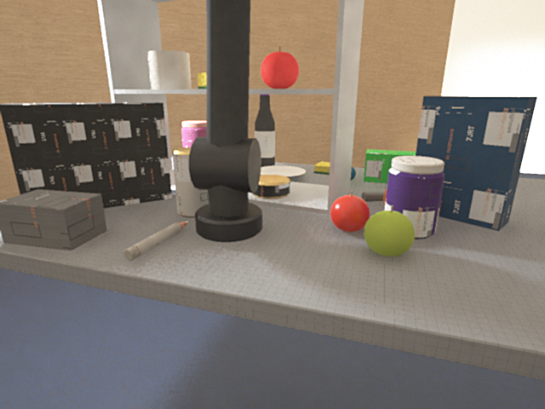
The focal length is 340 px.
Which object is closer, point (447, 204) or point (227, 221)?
point (227, 221)

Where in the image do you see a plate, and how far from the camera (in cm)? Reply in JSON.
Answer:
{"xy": [283, 170], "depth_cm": 98.4}

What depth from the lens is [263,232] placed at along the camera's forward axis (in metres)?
0.563

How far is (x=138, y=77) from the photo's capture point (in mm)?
827

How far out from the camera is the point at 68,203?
0.500 m

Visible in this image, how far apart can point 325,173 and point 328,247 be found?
0.485 meters

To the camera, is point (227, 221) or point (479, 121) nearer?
point (227, 221)

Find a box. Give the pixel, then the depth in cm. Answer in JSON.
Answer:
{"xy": [477, 153], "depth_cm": 56.8}

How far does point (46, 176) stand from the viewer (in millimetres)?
613

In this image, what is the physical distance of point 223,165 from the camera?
1.630ft

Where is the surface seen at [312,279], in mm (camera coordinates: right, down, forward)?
(49, 93, 421)

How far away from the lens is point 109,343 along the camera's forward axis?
1388 mm

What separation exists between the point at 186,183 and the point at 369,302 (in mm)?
376

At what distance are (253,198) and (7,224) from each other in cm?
41.5

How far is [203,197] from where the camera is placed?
62.0 centimetres

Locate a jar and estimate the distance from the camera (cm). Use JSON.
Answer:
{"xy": [416, 192], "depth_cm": 50.9}

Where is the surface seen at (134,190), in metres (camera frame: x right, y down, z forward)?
(-0.284, -0.029, 0.696)

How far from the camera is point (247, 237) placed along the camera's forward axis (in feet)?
1.737

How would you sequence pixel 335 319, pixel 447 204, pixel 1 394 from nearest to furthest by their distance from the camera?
pixel 335 319
pixel 447 204
pixel 1 394

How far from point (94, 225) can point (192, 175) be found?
180 mm
